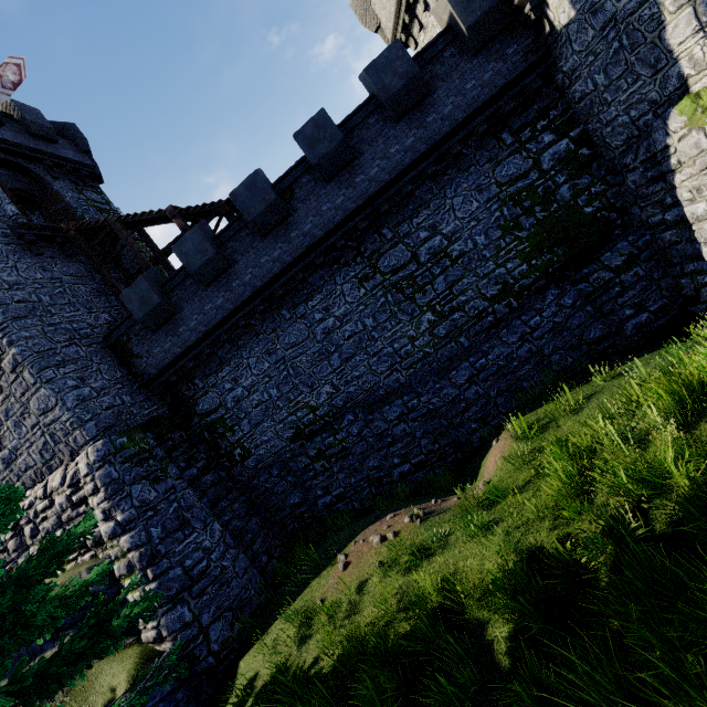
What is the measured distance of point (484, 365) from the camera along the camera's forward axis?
42.4 feet

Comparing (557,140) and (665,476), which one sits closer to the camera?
(665,476)

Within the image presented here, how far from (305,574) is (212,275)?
427 inches

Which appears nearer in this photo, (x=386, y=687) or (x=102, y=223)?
(x=386, y=687)

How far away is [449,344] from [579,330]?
172 inches

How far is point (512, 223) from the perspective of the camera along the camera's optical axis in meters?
12.5

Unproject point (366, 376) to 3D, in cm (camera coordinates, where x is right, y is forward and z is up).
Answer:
(51, 1422, -91)

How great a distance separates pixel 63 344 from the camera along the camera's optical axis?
1341 cm

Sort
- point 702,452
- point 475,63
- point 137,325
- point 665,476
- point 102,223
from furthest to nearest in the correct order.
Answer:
point 102,223, point 137,325, point 475,63, point 665,476, point 702,452

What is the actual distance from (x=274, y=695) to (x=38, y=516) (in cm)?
1167

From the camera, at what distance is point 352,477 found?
562 inches

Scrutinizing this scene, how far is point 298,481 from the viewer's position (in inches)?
598

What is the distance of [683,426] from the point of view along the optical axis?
218 inches

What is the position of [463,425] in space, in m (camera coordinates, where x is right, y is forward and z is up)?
(4.10, 13.17, -2.70)

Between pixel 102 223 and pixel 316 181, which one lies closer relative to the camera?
pixel 316 181

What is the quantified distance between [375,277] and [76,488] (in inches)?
512

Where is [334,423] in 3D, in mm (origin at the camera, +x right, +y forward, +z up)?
(-804, 14695, -2916)

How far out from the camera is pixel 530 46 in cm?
1101

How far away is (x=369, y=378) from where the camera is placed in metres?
14.2

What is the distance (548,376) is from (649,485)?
696 centimetres

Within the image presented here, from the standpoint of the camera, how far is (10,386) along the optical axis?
499 inches

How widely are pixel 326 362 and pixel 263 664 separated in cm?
932

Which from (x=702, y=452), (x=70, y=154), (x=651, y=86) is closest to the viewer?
(x=702, y=452)
